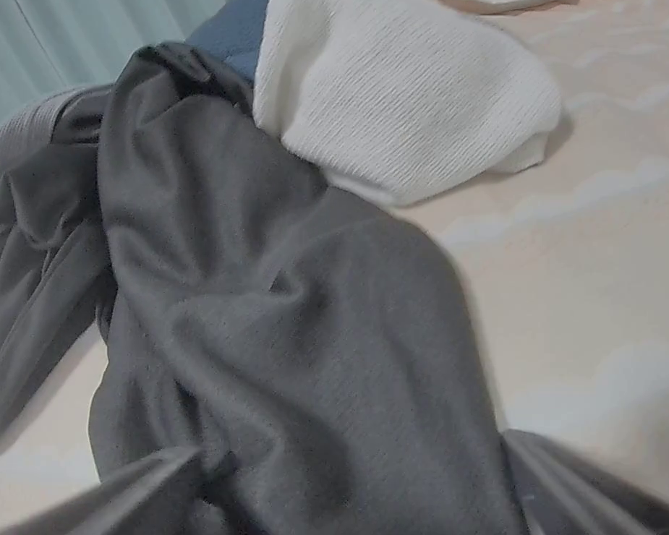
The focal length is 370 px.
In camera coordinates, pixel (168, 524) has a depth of 8 cm.
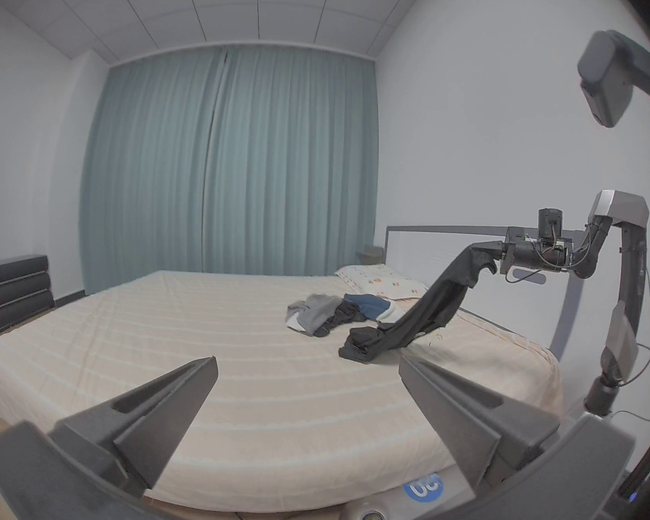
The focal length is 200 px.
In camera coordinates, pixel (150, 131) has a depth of 139 cm.
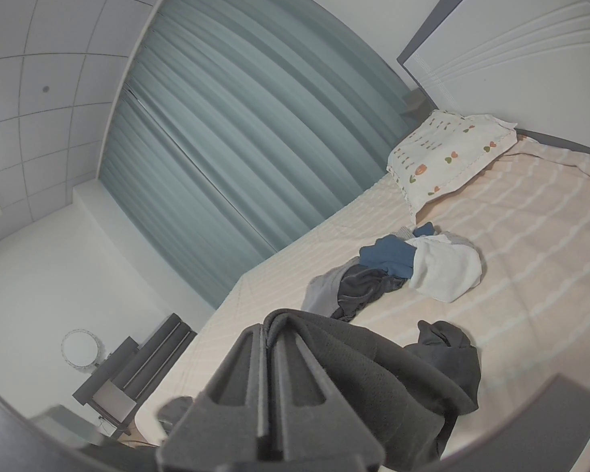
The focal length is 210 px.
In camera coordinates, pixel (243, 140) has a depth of 158 cm.
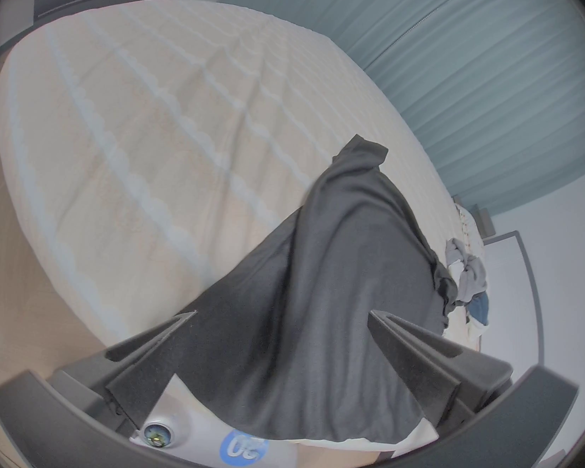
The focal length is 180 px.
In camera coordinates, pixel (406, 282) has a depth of 28 cm.
